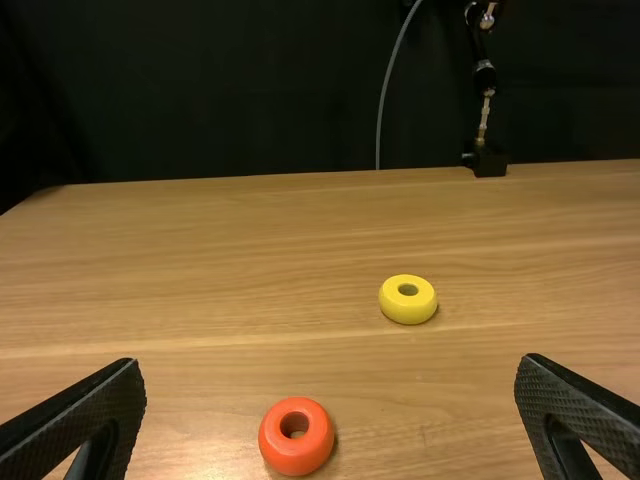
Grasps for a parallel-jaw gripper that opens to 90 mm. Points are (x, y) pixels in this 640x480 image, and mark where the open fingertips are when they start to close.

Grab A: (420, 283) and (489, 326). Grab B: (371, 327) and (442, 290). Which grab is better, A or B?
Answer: B

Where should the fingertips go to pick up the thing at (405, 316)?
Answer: [[365, 300], [449, 312]]

